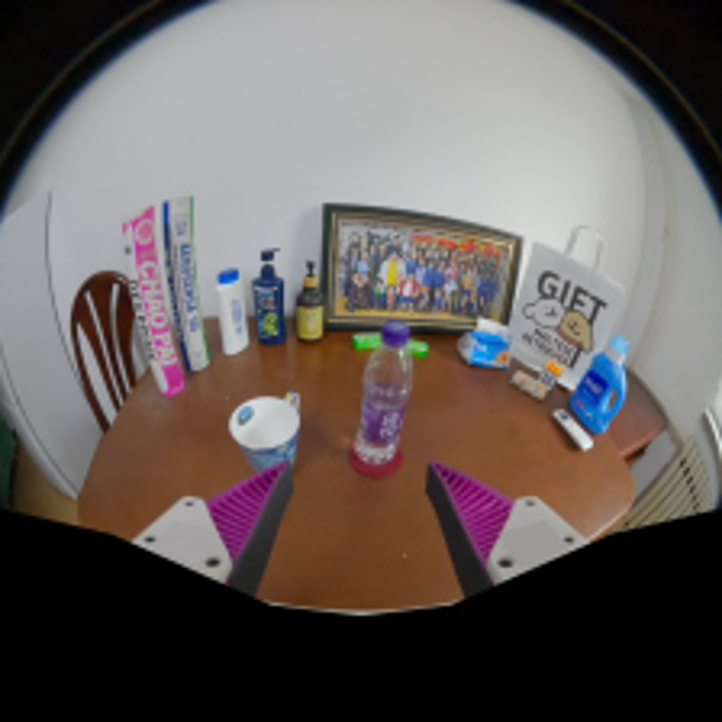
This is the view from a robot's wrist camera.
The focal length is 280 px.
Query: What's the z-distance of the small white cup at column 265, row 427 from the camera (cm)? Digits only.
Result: 39
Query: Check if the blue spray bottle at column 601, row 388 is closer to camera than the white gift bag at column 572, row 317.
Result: Yes.
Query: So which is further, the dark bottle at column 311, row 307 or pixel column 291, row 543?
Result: dark bottle at column 311, row 307
